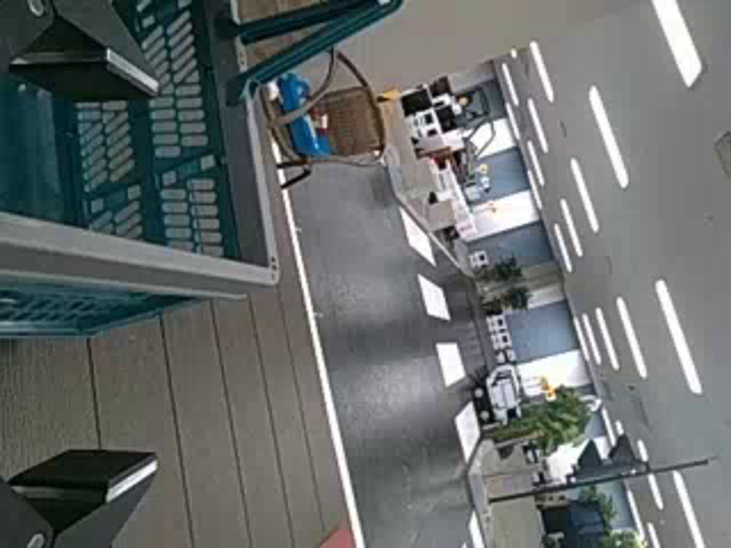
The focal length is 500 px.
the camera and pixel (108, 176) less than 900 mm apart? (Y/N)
Y
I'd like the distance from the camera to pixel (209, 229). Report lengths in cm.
Approximately 34.2 cm
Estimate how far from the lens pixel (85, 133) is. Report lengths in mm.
Approximately 403 mm
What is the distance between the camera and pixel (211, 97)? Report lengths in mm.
Approximately 343 mm
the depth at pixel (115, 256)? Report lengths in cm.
Approximately 19.2 cm
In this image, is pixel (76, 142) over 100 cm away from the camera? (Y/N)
N
